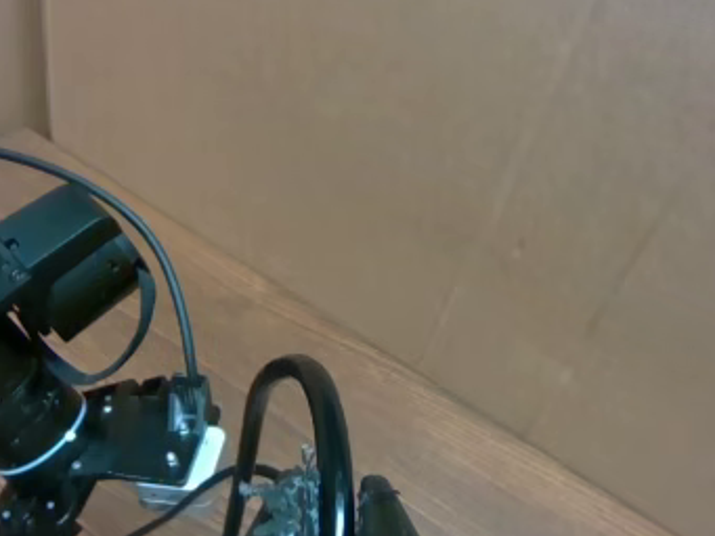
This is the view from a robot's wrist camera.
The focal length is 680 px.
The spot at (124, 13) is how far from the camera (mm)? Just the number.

839

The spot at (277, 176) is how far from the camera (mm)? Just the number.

820

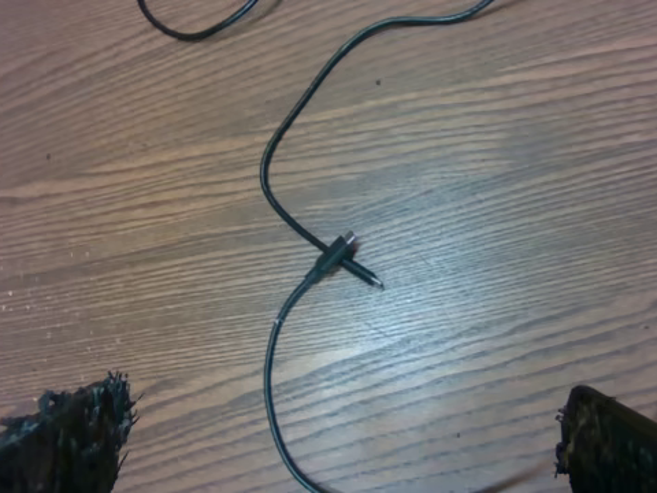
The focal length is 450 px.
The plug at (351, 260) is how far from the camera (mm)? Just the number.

282

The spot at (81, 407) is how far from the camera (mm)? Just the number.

80

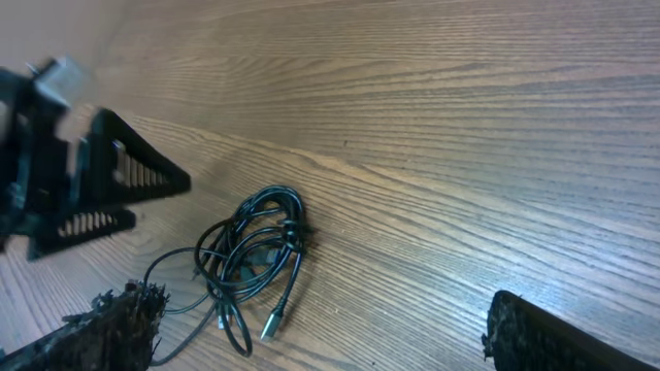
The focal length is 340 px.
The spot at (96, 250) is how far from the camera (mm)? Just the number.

500

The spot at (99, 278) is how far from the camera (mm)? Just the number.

471

